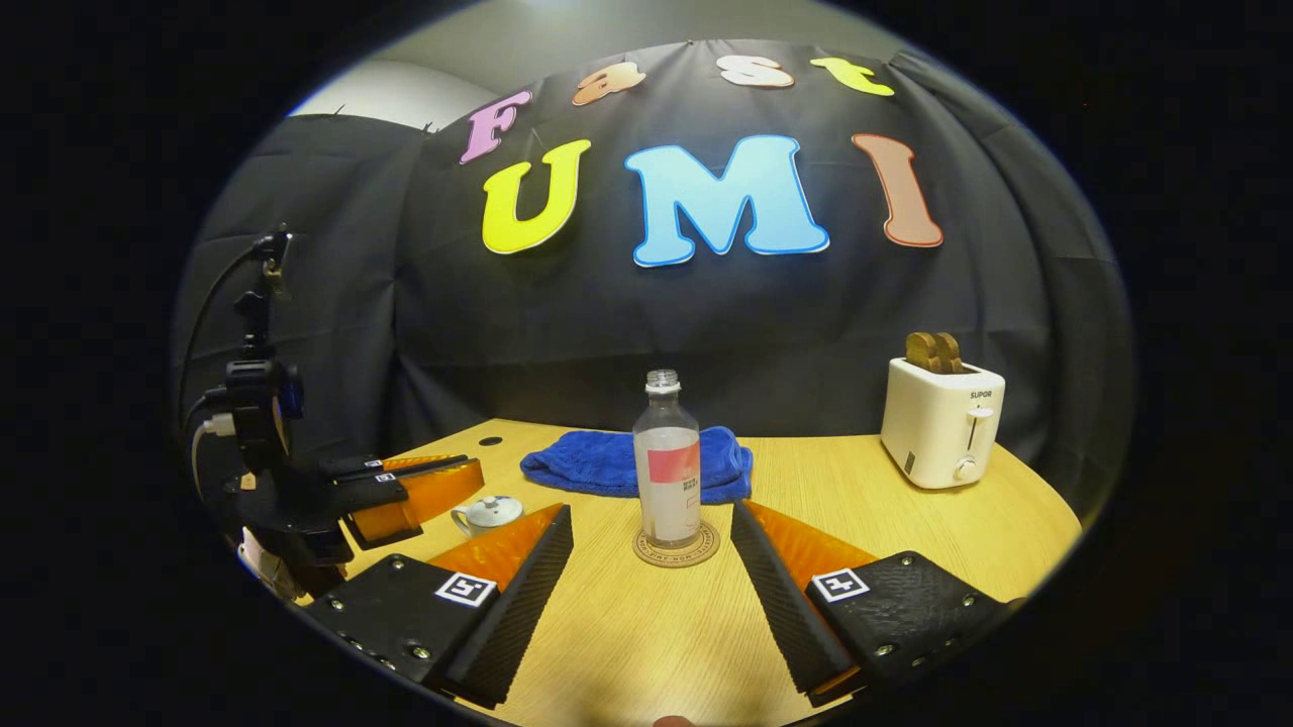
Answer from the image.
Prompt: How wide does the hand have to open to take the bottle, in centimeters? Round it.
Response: 6

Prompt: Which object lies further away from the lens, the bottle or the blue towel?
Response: blue towel

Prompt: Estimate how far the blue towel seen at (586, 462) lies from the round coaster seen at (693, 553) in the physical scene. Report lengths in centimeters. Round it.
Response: 25

